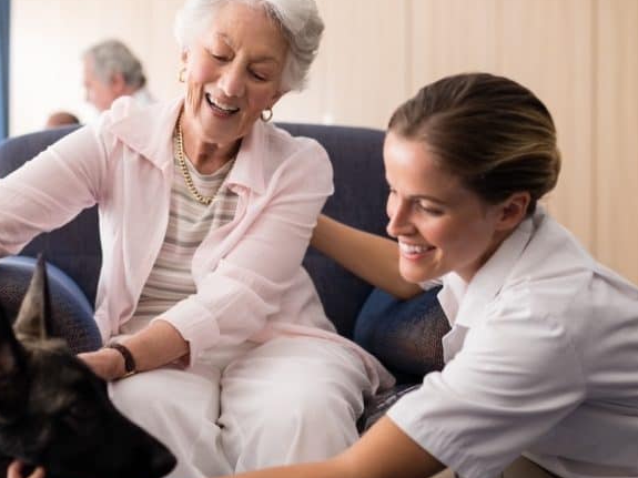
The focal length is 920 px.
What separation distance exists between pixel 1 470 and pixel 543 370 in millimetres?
725

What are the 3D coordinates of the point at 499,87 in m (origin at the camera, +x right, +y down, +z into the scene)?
(0.26, -0.21, 1.30)

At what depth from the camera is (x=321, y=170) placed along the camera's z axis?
1.95 m

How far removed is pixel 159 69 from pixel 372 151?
3502mm

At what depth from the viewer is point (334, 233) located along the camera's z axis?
2.03 meters

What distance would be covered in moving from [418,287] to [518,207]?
768 mm

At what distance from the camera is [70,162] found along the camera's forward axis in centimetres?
182

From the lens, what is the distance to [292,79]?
1.89 m

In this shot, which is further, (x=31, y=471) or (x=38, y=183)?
(x=38, y=183)

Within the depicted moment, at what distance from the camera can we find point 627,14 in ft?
15.4

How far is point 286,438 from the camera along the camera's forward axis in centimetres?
147

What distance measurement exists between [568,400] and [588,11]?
12.9 feet

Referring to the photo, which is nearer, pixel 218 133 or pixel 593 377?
pixel 593 377

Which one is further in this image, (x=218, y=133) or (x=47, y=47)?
(x=47, y=47)

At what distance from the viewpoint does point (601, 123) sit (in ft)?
15.6

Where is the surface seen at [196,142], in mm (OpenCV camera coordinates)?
(-254, -200, 1910)

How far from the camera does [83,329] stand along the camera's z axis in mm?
1667

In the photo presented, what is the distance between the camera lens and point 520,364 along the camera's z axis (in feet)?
3.90

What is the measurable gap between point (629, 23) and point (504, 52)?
0.64 m

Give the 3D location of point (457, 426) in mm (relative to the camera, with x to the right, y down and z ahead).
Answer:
(179, 242, 1189)

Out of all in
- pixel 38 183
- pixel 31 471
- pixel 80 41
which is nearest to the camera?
pixel 31 471

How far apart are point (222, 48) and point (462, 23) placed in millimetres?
3487

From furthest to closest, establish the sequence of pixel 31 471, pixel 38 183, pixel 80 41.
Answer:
pixel 80 41 → pixel 38 183 → pixel 31 471
